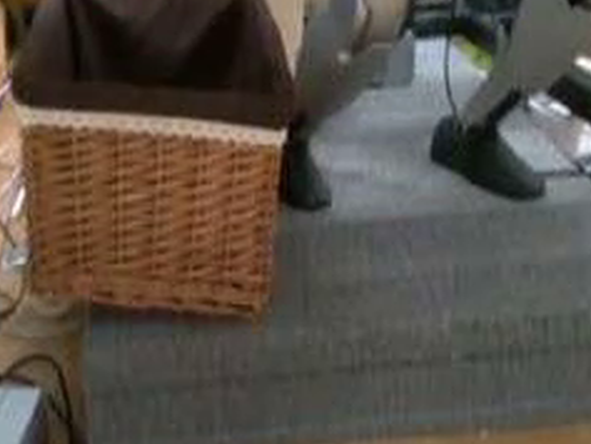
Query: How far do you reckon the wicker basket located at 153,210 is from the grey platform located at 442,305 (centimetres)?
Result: roughly 36.4 centimetres
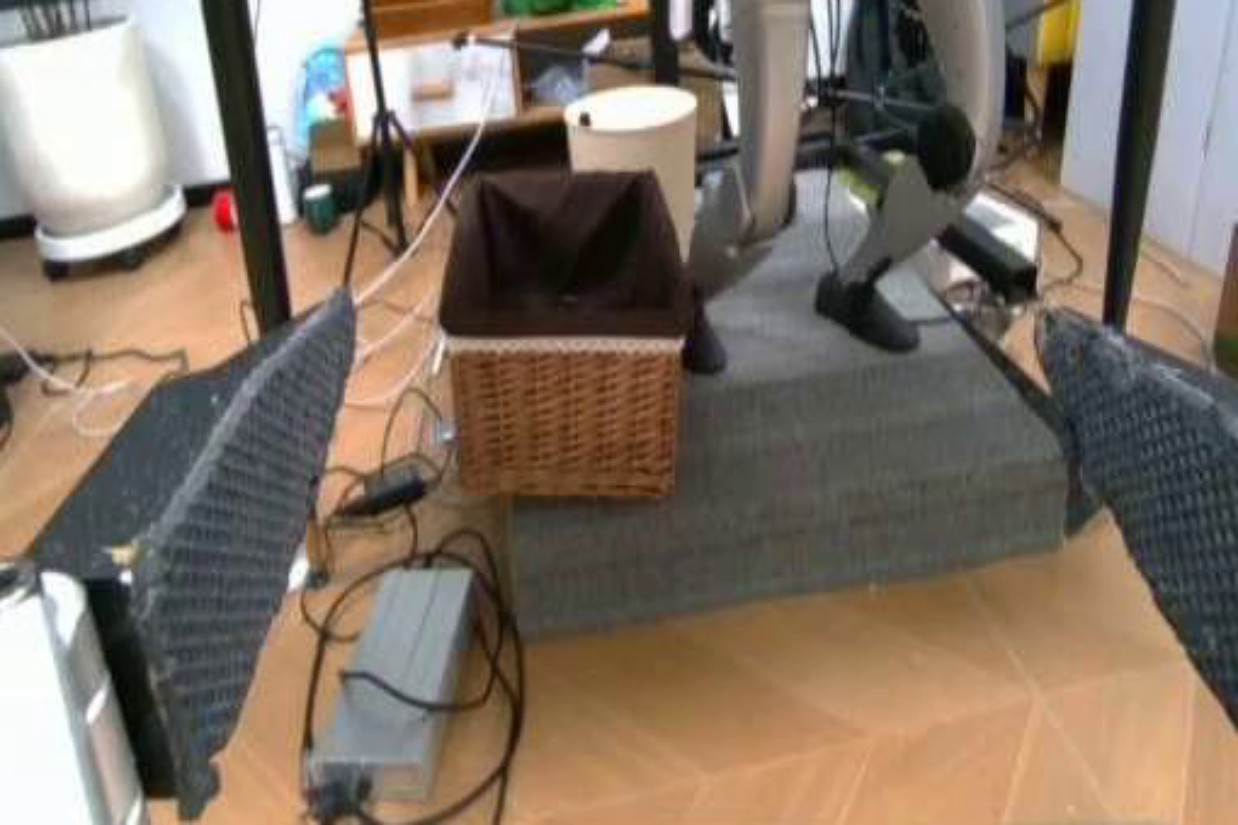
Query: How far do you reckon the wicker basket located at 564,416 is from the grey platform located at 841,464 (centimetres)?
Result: roughly 38.9 centimetres
